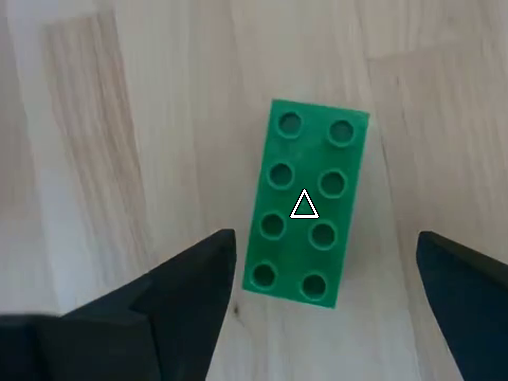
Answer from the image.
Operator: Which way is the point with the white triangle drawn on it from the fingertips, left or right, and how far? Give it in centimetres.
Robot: 0.7 cm to the left
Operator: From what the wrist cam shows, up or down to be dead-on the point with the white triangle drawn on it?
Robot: up
